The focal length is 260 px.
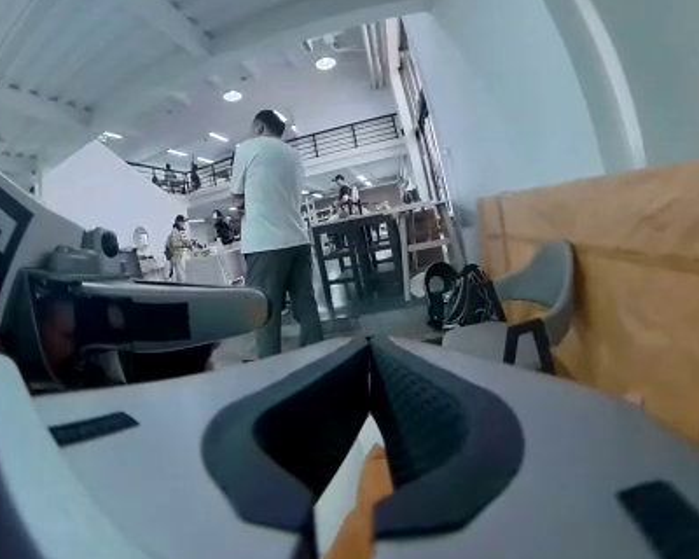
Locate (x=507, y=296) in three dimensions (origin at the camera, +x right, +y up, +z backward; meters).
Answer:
(0.722, -0.106, -1.120)

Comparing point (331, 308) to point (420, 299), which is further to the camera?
point (331, 308)

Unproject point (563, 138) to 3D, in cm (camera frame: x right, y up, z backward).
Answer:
(76.2, 45.2, -66.4)

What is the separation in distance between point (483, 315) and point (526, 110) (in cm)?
123.3

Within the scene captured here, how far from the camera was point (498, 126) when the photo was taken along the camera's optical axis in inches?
43.80

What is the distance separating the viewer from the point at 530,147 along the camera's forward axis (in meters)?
0.90

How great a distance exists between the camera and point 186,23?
1254mm

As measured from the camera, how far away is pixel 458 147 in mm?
1928

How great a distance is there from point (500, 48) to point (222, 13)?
2.11m

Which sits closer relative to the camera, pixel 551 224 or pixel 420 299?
pixel 551 224

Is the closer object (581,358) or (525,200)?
(581,358)

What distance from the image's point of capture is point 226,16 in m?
1.34

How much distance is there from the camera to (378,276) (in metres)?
2.73

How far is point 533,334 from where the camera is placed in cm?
71.9

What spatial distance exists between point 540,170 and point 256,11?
239.6 centimetres

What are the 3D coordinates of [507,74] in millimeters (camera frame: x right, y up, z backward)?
(729, 895, -827)

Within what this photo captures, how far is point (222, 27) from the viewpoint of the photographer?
145.7 centimetres

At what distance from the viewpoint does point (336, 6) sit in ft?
4.39

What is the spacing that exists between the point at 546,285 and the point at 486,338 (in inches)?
12.69

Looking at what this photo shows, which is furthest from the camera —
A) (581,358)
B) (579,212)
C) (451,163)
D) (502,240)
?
(451,163)

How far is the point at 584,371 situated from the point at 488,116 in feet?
4.50

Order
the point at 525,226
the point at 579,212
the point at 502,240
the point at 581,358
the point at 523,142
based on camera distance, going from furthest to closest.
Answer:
1. the point at 502,240
2. the point at 525,226
3. the point at 523,142
4. the point at 581,358
5. the point at 579,212

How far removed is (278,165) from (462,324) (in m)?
1.43
